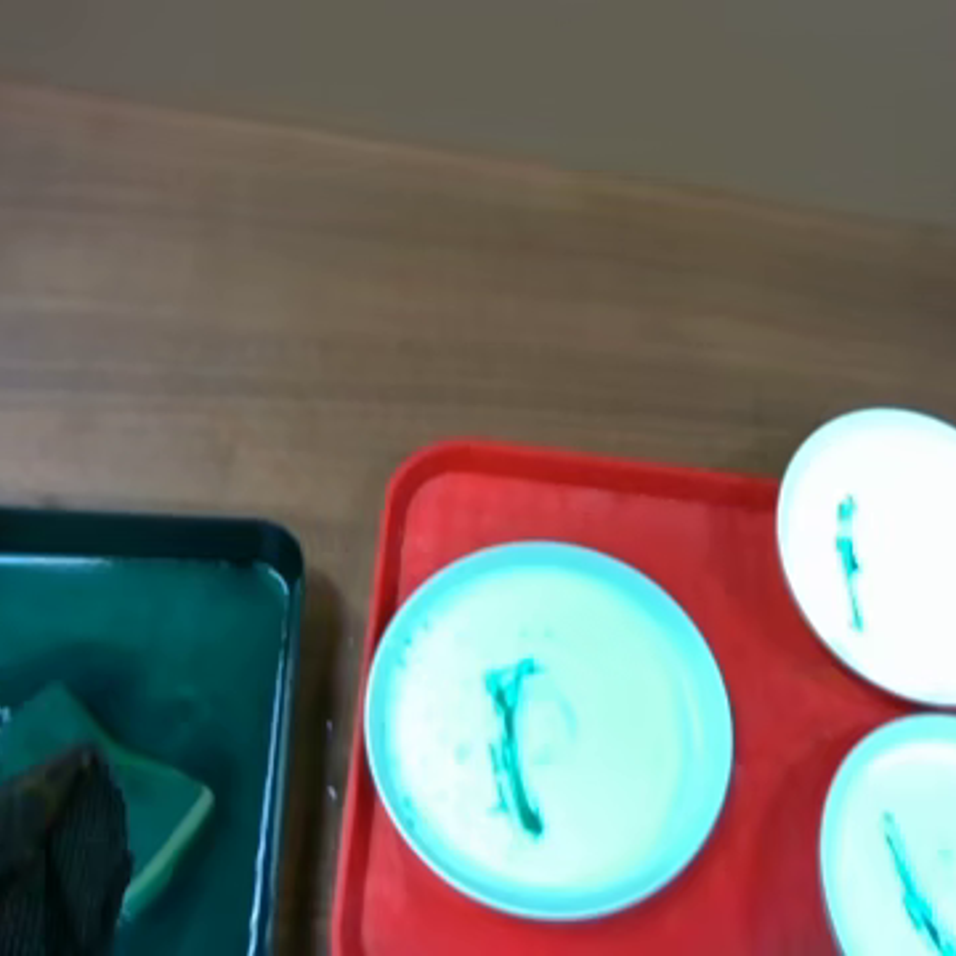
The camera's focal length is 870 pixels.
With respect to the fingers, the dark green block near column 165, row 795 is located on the left.
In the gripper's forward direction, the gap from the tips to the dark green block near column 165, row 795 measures 19.8 centimeters.
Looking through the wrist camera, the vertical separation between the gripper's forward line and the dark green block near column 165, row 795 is 20.9 centimeters down.
